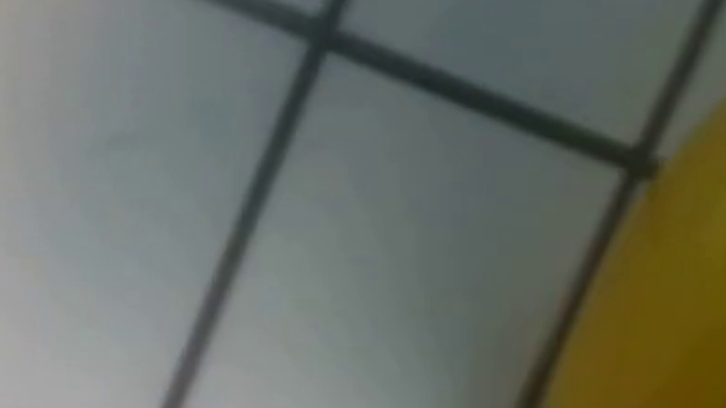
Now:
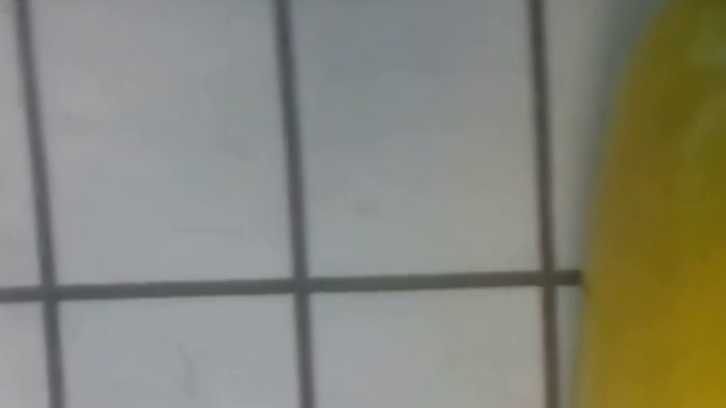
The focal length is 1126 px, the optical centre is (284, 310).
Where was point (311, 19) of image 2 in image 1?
out of view
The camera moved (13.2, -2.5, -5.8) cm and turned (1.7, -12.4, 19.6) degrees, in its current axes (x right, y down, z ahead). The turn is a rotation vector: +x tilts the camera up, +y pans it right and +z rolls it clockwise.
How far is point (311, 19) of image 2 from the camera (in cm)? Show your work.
Same point in image 1: out of view, so can't triangulate
Estimated depth ≈ 19.3 cm
